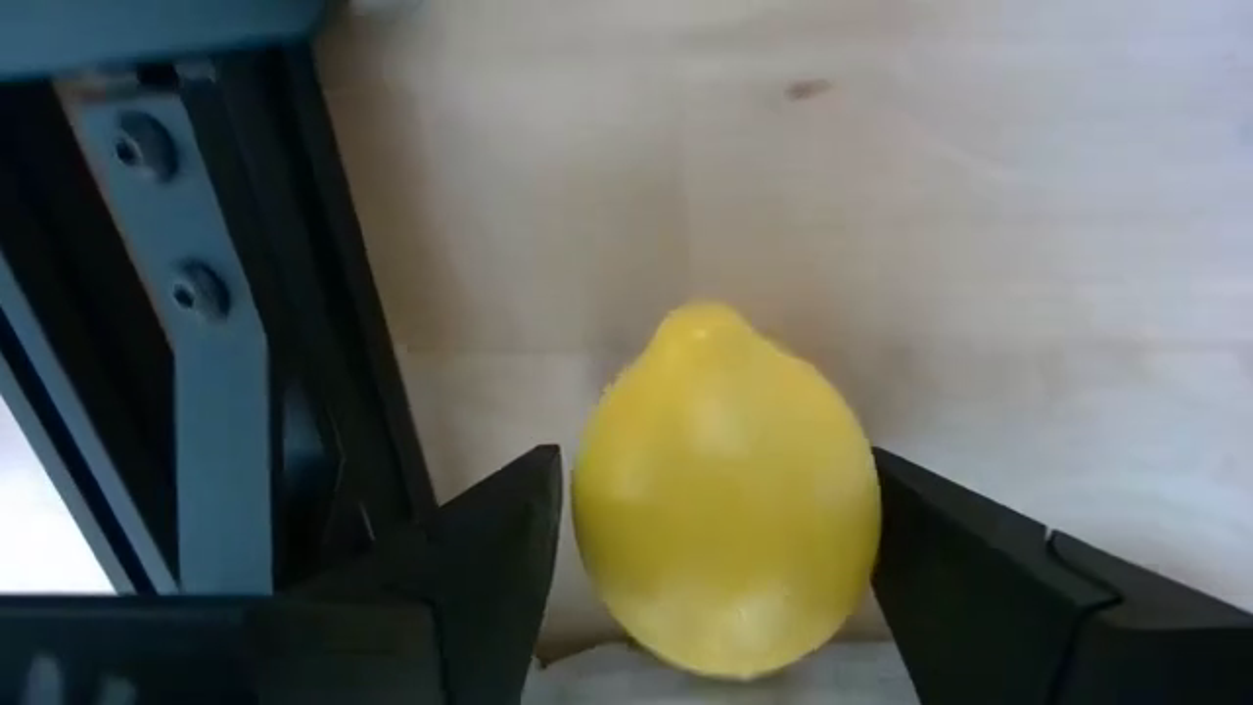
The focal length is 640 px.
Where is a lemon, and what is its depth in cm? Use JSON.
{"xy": [725, 496], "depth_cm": 8.1}
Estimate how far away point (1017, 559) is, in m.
0.065
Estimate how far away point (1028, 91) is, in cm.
8.7
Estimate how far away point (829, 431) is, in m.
0.083
